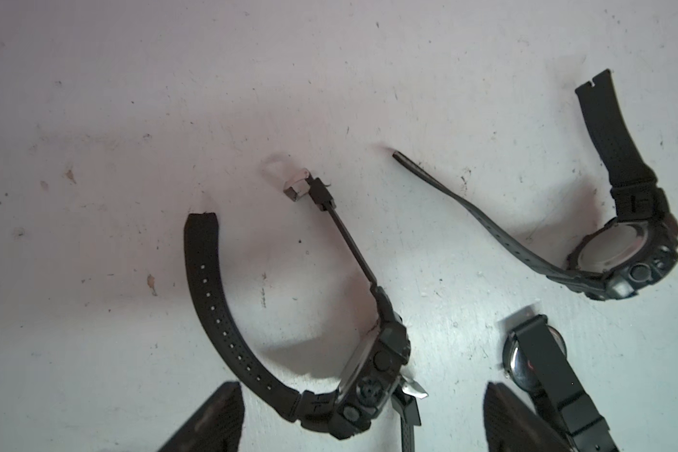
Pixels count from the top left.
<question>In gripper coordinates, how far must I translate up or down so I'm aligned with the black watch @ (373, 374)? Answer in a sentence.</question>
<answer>For the arm to point straight at the black watch @ (373, 374), its up/down shift in the gripper frame is 2.8 centimetres down.</answer>
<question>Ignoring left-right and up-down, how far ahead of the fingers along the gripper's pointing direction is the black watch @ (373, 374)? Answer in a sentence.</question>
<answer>The forward distance from the fingertips along the tool axis to the black watch @ (373, 374) is 3.2 centimetres.</answer>
